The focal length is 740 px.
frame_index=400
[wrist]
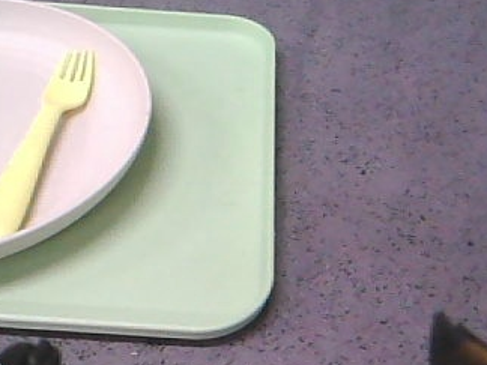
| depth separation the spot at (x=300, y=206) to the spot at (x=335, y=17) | 147mm |
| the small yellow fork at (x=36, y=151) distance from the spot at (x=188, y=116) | 91mm |
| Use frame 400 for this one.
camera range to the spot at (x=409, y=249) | 370mm |
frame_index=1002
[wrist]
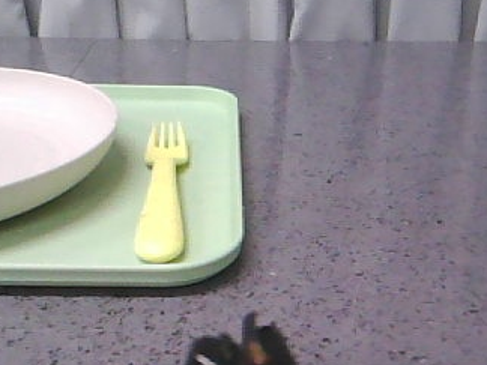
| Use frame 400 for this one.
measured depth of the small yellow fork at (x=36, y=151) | 394mm |
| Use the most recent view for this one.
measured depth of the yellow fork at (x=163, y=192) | 377mm |
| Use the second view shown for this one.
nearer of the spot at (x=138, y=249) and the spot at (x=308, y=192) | The spot at (x=138, y=249) |
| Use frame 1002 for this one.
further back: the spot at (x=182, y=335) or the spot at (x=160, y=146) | The spot at (x=160, y=146) |
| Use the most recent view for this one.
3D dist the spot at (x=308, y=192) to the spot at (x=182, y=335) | 146mm |
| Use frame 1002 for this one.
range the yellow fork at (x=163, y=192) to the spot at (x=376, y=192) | 117mm |
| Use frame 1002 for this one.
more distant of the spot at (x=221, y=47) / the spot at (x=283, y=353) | The spot at (x=221, y=47) |
